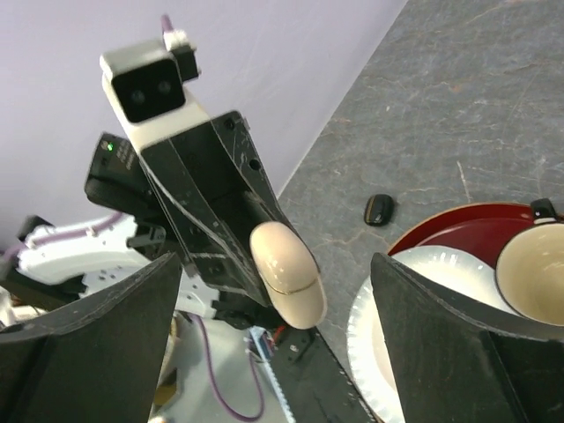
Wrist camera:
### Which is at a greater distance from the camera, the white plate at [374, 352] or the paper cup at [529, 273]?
the white plate

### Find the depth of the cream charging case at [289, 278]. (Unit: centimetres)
about 14.4 cm

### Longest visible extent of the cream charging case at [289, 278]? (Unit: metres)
about 0.053 m

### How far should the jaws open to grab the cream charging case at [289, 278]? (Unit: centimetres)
about 2.5 cm

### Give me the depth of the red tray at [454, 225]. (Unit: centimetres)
about 44.3 cm

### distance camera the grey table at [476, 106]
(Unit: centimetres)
about 49.3 cm

